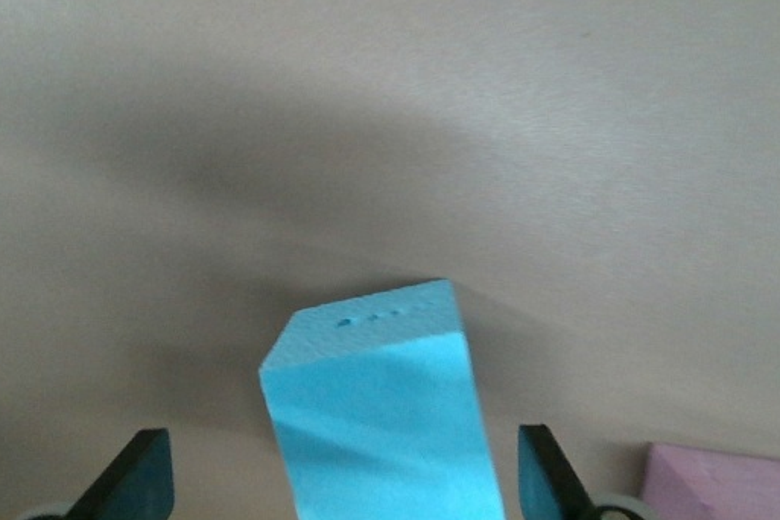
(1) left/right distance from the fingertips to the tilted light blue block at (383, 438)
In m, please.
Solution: 0.010 m to the right
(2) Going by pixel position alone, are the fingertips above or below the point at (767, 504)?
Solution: above
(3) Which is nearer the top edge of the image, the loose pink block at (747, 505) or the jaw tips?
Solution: the jaw tips
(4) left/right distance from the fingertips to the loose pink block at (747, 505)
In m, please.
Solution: 0.129 m to the right
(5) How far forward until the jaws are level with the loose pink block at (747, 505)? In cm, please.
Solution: 2.0 cm
